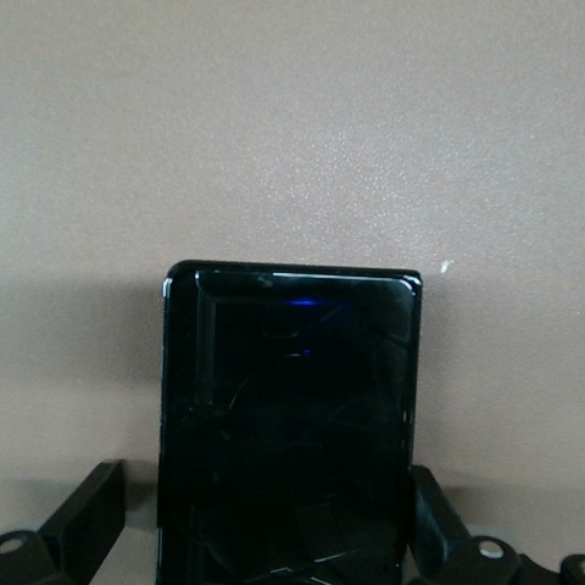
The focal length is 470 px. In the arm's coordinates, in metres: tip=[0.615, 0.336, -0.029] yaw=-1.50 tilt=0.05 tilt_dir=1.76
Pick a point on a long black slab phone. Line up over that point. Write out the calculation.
Long black slab phone: pixel (290, 389)
Where the gripper would land: (264, 476)
Offset right in the image ≈ 0.012 m
Offset up in the image ≈ 0.041 m
Image right, in the arm's axes = (cos(yaw), sin(yaw)) = (cos(-1.50), sin(-1.50)) = (0.071, -0.997)
Image up, in the arm's axes = (-sin(yaw), cos(yaw)) = (0.997, 0.071)
Move = offset right × image right + offset up × image up = 0.012 × (0.071, -0.997) + 0.041 × (0.997, 0.071) = (0.042, -0.009) m
New position = tip + move = (0.615, 0.336) + (0.042, -0.009) = (0.657, 0.327) m
Distance to move = √(0.042² + (-0.009)²) = 0.043 m
Lined up before moving (within 0.02 m)? 0.043 ≥ 0.02, so no
